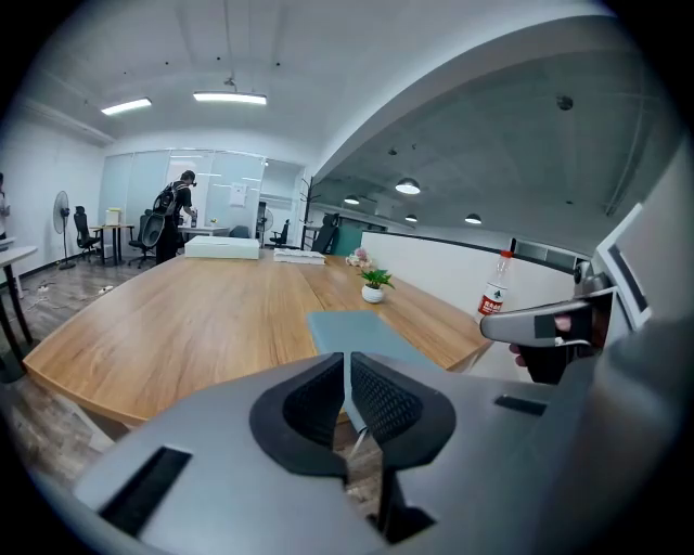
(1) What depth does the camera see the spot at [357, 332] at? A rough figure will do.
Solution: 0.3m from the camera.
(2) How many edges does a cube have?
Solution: Twelve
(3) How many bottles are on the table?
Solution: One
(4) Would you say pixel [351, 418] is behind pixel [306, 220], depth-wise, from the camera's view? Return a boolean.
Solution: false
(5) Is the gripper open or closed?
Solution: Slightly open
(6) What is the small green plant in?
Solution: A white pot
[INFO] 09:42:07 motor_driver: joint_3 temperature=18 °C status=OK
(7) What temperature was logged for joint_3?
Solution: 18 °C
